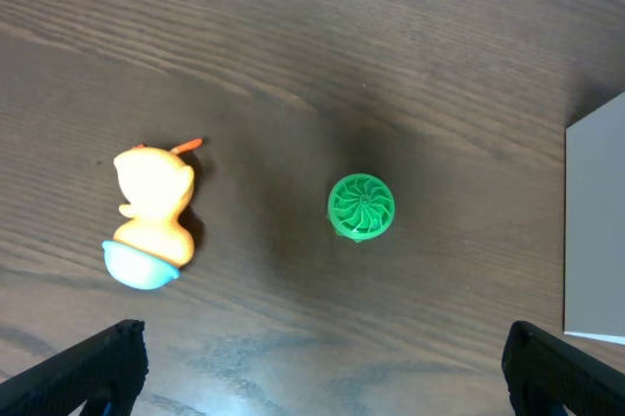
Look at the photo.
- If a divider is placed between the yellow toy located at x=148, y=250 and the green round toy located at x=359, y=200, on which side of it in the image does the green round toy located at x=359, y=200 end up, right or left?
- right
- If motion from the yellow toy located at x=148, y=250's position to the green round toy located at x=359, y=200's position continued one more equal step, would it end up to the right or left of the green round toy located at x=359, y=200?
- right
